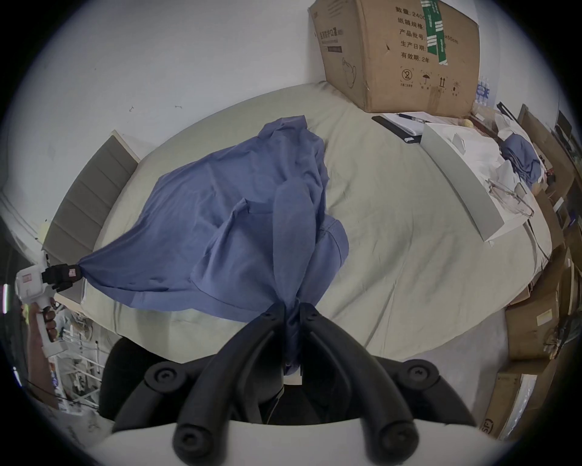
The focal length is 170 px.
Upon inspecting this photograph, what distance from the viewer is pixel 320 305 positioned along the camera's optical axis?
0.692ft

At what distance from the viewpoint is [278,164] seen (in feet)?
1.128

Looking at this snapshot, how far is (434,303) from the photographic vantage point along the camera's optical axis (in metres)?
0.167

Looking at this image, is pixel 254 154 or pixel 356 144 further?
pixel 254 154

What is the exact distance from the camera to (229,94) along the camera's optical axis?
2.551ft

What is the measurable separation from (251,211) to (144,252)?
323 millimetres

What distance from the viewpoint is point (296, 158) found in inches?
13.54

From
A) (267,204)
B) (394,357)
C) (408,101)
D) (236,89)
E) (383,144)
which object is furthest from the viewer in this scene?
(236,89)

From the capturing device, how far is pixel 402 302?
0.184m

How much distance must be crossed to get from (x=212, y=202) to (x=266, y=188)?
0.126 metres

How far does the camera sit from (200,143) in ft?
1.937

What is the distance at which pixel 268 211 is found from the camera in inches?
11.19

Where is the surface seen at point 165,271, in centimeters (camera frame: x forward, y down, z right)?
(29.1, 7.8, -26.0)

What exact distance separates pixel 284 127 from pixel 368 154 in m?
0.221

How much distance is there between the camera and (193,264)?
10.94 inches

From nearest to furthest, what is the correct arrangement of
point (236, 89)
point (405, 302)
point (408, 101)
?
1. point (405, 302)
2. point (408, 101)
3. point (236, 89)

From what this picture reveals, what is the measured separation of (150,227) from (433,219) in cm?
65.2

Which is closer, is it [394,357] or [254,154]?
[394,357]

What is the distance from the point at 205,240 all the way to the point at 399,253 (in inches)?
12.91

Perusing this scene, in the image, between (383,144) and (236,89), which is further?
(236,89)

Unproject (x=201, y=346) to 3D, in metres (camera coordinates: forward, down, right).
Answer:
(0.216, 0.183, -0.145)

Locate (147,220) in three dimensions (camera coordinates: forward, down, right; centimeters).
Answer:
(40.8, -4.0, -43.6)

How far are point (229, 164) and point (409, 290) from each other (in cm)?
46.7
